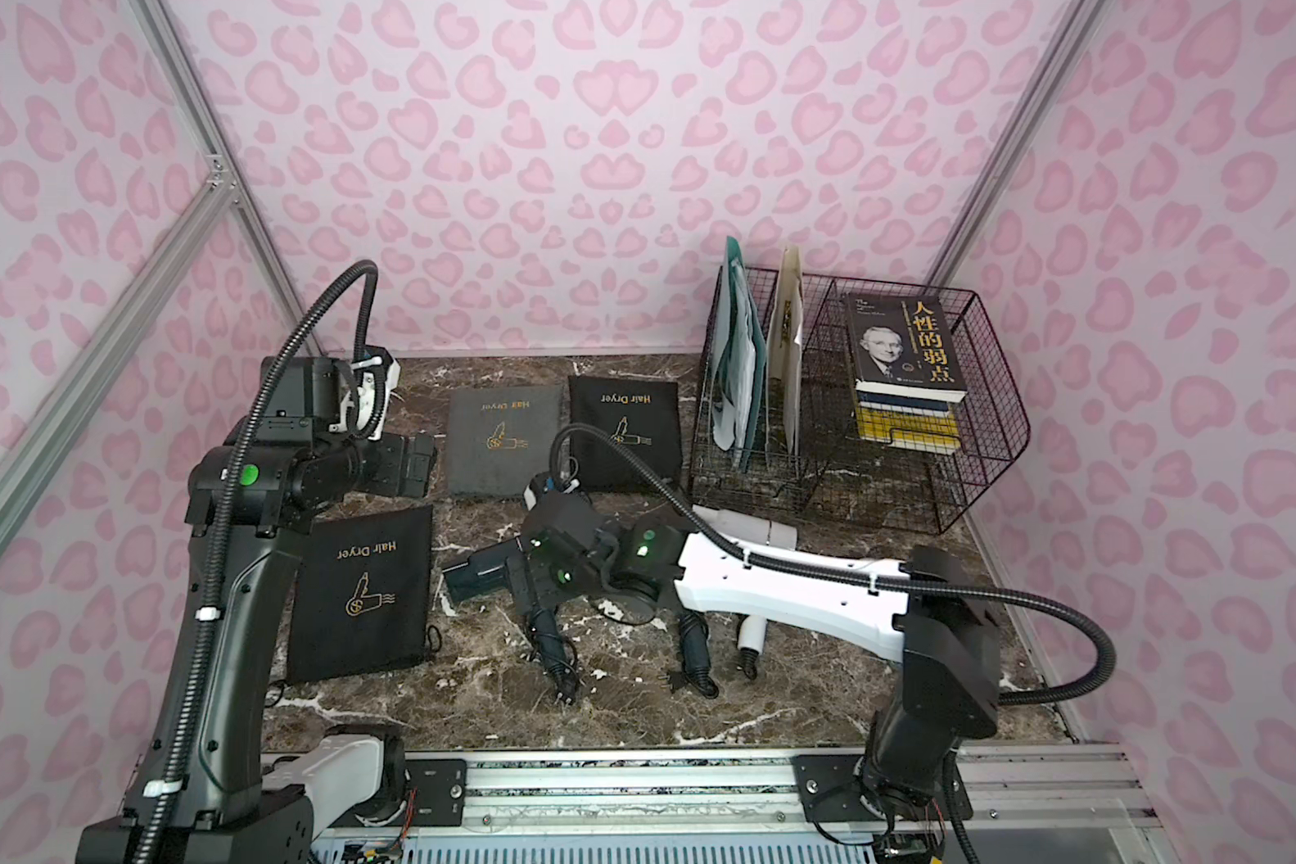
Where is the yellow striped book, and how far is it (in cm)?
(876, 413), 99.0 cm
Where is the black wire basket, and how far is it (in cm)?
(917, 378), 88.3 cm
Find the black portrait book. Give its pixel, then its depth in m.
(903, 346), 0.932 m
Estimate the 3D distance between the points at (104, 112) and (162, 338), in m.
0.28
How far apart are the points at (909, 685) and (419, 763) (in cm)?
59.7
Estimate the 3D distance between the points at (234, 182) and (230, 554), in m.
0.75
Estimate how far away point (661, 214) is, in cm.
104.3
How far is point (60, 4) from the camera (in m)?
0.67
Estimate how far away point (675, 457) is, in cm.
105.7
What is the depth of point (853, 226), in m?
1.06
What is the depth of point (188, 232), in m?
0.84
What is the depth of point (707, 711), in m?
0.82
